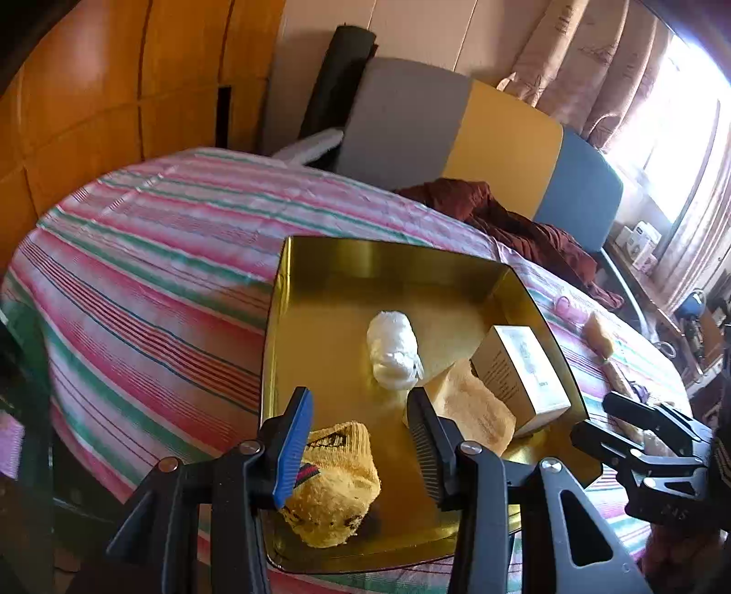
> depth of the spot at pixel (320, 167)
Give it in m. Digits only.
0.940
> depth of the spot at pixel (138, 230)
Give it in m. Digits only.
0.304
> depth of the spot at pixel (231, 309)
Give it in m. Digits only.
0.256
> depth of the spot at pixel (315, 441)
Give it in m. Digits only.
0.158
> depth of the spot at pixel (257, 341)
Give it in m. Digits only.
0.240
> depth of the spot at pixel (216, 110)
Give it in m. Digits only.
0.736
